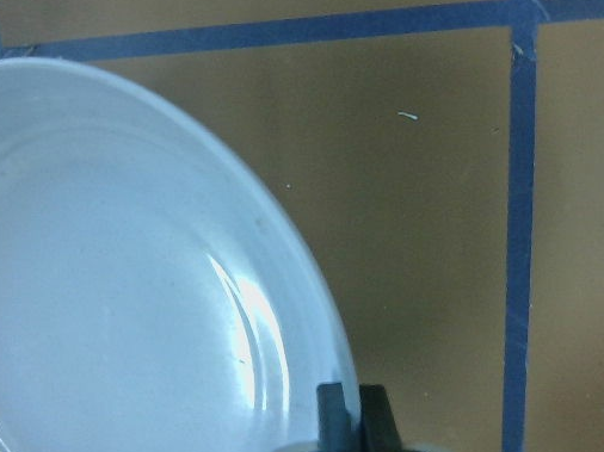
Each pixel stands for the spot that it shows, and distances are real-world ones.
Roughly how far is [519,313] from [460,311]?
0.084ft

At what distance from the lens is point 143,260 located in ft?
0.639

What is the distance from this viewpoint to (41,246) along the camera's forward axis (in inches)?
8.03

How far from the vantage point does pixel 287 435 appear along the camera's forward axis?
0.192m

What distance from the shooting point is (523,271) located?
0.784ft

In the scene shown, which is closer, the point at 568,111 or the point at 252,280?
the point at 252,280

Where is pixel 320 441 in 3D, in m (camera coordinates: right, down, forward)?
(0.004, 0.049, 0.127)

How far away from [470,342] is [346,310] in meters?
0.058

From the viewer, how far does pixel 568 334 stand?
9.50 inches

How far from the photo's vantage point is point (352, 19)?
22.8 centimetres

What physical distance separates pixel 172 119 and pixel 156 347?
8.2 cm

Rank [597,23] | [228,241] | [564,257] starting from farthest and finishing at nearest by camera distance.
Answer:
[564,257] > [597,23] > [228,241]

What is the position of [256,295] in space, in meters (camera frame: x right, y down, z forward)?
(-0.016, 0.023, 0.189)

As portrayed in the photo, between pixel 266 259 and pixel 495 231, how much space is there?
10.9cm

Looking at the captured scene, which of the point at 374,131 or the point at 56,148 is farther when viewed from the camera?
the point at 374,131

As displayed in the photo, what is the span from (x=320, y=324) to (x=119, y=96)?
0.309 ft

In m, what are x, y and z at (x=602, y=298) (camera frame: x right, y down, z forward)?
(0.128, 0.031, 0.235)

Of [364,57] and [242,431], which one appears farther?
[364,57]

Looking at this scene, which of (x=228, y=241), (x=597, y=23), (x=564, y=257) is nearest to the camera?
(x=228, y=241)

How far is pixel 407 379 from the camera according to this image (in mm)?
262

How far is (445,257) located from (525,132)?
0.062 metres

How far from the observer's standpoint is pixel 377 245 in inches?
9.81

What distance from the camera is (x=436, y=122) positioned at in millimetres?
231
